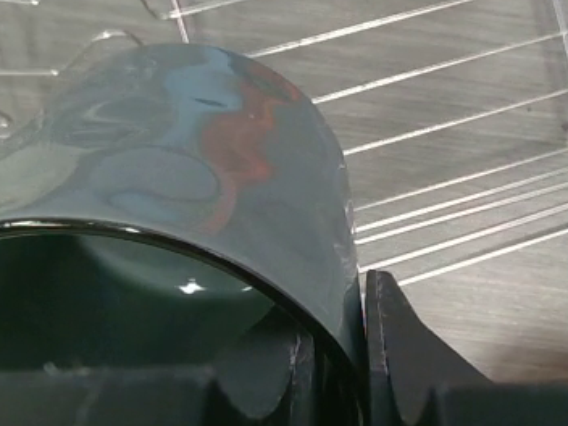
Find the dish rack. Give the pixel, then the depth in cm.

(551, 129), 34.3 cm

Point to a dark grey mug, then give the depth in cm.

(149, 160), 10.9 cm

